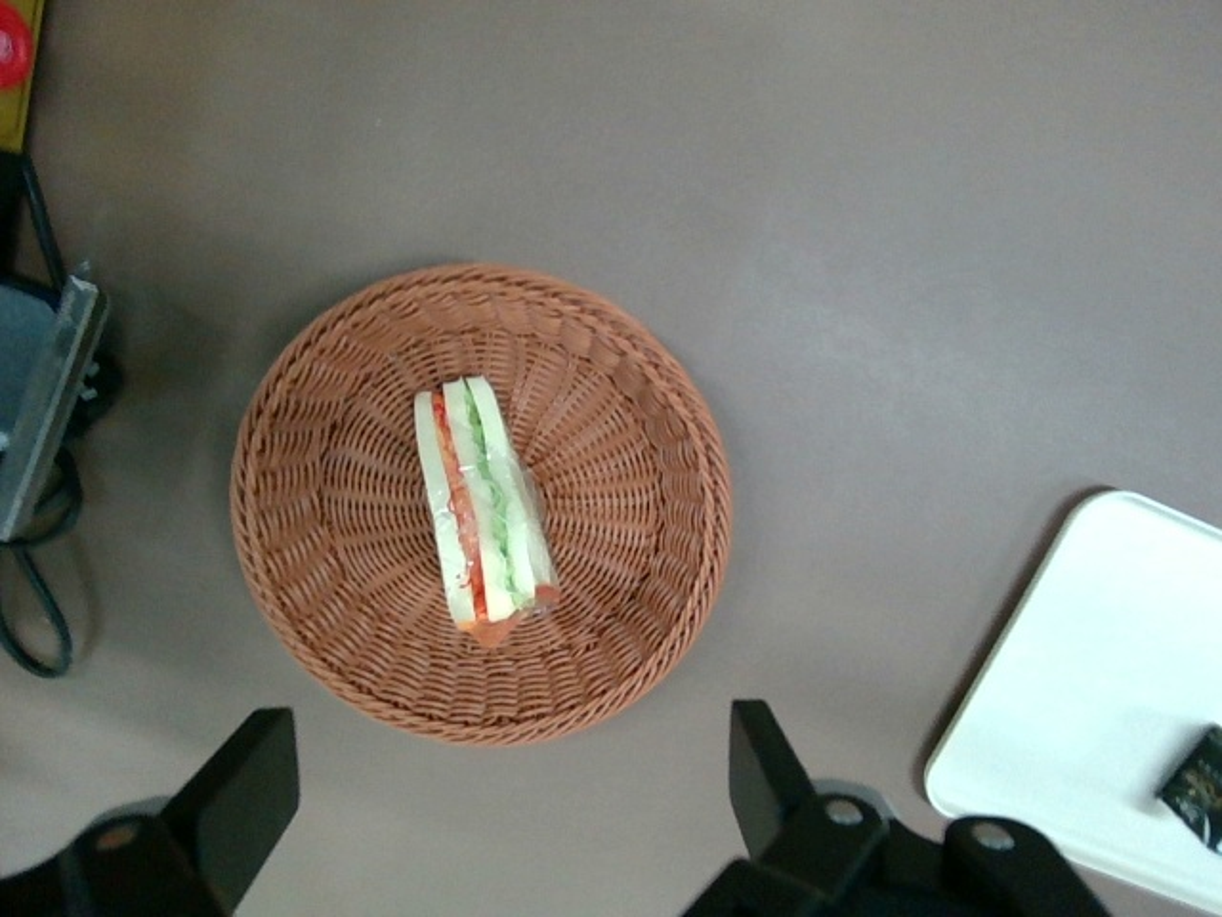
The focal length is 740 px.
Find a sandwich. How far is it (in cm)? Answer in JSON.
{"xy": [482, 505], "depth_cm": 39.5}
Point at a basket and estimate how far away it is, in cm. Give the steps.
Location: (308, 575)
Edges: (231, 506), (730, 506)
Apparent size = 730 - 231 = 499 px
Real size: about 29.2 cm
Depth = focal length * real size / apparent size = 740 * 29.2 / 499 = 43.3 cm
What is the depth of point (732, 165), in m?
0.45
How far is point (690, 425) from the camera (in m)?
0.42
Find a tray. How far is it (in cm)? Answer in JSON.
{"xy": [1089, 709], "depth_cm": 53.3}
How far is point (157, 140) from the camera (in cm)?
43.8
